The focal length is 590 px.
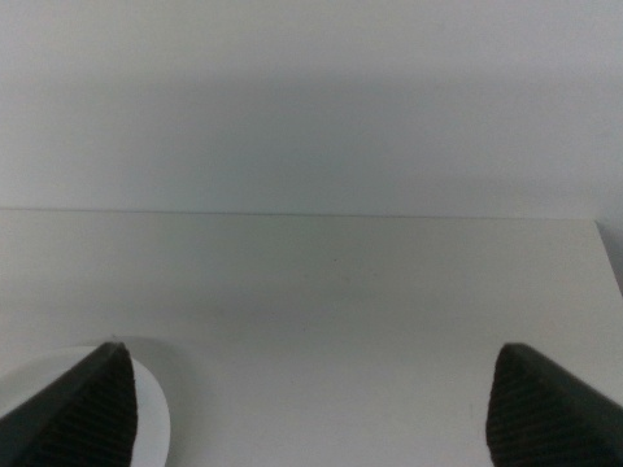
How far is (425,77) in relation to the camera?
54.8 centimetres

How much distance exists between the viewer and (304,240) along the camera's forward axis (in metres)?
0.654

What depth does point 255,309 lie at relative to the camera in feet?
1.917

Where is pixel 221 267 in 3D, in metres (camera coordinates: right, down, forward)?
(-0.097, 0.037, 0.625)

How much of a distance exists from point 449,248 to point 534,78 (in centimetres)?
19.1

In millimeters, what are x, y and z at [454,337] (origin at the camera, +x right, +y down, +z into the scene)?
(133, 98, 560)

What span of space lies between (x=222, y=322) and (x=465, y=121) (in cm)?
30.6

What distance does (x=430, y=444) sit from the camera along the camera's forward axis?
1.588 ft

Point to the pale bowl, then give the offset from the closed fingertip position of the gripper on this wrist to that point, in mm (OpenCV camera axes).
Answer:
[149, 424], offset (-136, 129, 369)

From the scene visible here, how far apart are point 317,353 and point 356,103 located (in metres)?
0.241

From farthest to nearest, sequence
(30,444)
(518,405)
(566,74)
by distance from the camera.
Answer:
(566,74) → (518,405) → (30,444)

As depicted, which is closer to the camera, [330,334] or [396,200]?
[330,334]

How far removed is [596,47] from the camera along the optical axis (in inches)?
20.68

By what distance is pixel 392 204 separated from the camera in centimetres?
65.5

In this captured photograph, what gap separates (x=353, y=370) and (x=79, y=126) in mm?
368

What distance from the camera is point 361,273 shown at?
0.619 m

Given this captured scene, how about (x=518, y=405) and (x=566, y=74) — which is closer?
(x=518, y=405)

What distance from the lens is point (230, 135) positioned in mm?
597
